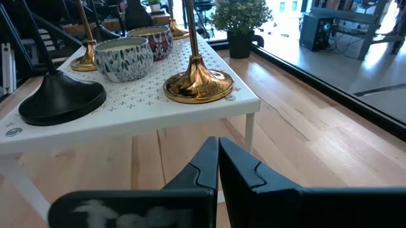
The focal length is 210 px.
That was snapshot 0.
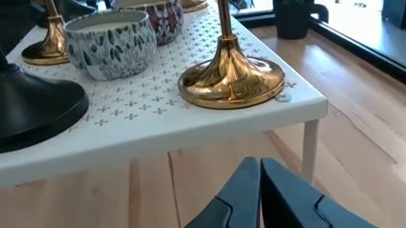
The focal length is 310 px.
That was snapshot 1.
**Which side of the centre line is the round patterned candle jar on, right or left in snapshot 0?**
left

